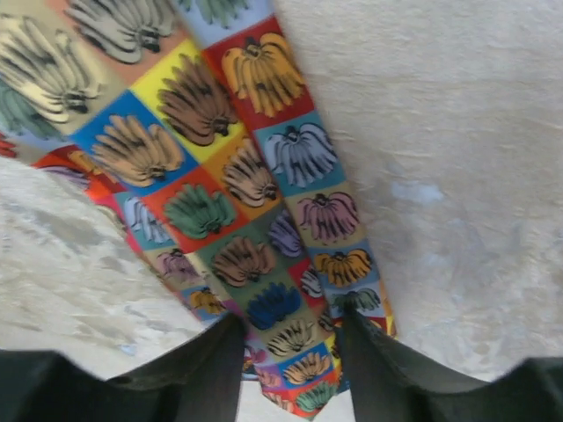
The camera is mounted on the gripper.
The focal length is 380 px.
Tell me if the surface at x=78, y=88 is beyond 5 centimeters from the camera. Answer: yes
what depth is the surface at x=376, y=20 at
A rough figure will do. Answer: 8 centimeters
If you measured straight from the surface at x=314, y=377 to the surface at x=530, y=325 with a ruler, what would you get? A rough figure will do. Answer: 9 centimeters
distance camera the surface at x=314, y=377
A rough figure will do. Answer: 14 centimeters
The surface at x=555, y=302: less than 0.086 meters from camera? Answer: no
